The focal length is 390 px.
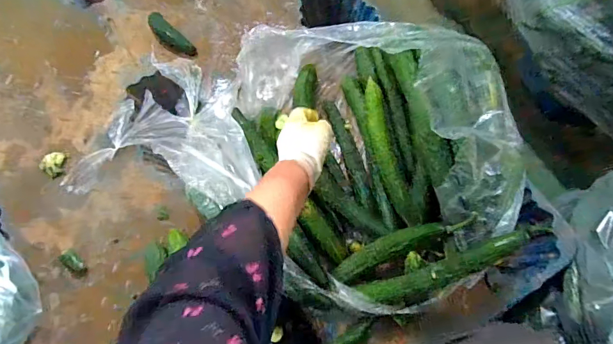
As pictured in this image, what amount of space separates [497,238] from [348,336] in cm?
26.0

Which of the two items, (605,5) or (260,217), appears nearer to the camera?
(260,217)

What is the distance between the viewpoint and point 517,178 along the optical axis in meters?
0.522

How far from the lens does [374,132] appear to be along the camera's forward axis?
665mm

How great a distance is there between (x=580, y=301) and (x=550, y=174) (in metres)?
0.304

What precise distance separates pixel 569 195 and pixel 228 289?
738 millimetres

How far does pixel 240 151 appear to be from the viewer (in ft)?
2.107

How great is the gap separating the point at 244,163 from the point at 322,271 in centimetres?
21.4

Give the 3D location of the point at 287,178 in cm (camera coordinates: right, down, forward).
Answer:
(-2.2, 0.7, 45.5)

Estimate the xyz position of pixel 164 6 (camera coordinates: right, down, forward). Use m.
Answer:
(-0.310, -0.362, 0.857)

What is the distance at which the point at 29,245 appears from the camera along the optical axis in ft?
2.250

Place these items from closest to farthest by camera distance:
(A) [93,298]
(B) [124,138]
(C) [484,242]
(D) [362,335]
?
1. (C) [484,242]
2. (D) [362,335]
3. (A) [93,298]
4. (B) [124,138]

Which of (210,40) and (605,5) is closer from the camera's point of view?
(605,5)

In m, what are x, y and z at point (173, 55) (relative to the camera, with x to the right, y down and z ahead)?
(-0.270, -0.236, 0.799)

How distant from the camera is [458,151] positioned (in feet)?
1.729

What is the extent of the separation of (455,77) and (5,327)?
735 millimetres

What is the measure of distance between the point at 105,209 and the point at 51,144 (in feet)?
0.587

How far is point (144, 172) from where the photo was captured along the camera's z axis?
724 mm

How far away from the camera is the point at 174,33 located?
0.807m

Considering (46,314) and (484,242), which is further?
(46,314)

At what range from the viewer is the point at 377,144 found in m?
0.664

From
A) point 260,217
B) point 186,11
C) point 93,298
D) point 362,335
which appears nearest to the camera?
point 260,217

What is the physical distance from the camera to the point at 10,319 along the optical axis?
1.923ft
